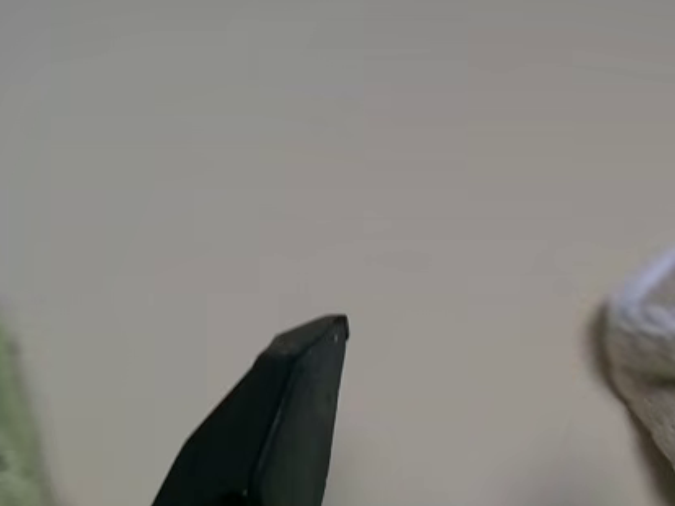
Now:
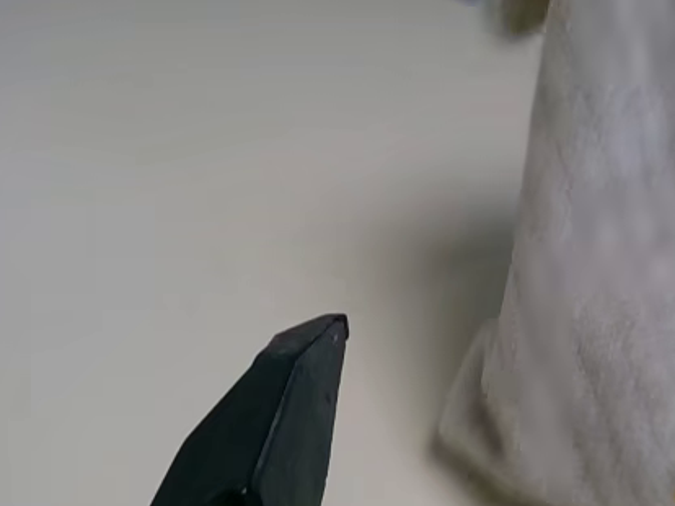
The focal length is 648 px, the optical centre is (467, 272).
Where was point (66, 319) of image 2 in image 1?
[205, 125]
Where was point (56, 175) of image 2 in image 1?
[181, 8]
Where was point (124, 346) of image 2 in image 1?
[260, 149]
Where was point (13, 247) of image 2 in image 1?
[152, 66]
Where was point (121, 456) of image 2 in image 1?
[267, 234]
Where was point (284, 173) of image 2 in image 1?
[395, 8]
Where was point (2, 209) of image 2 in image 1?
[138, 36]
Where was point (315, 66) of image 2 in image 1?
out of view
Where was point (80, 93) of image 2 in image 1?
out of view
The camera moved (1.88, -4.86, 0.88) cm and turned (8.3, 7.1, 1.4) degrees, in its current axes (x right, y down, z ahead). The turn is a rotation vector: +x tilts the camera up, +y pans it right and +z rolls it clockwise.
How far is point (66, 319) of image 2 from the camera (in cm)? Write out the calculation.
In image 1: (205, 125)
Lens distortion: small
Corrected for the turn = (205, 125) rotated by (-8.3, -7.1, -1.4) degrees = (111, 223)
Shift in y = 223 - 319 = -96 px
Pixels from centre = 223 - 272 = -49 px
Depth = (focal length * move down - pixels from centre * move ahead) / shift = (648 * (-4.86) - (-49) * 0.88) / (-96) = (-3149.28 - (-43.12)) / (-96) = -3106.16 / (-96) = 32.4 cm
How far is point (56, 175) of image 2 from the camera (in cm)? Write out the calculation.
In image 1: (181, 8)
Lens distortion: small
Corrected for the turn = (181, 8) rotated by (-8.3, -7.1, -1.4) degrees = (90, 107)
Shift in y = 107 - 175 = -68 px
Pixels from centre = 107 - 272 = -165 px
Depth = (focal length * move down - pixels from centre * move ahead) / shift = (648 * (-4.86) - (-165) * 0.88) / (-68) = (-3149.28 - (-145.2)) / (-68) = -3004.08 / (-68) = 44.2 cm
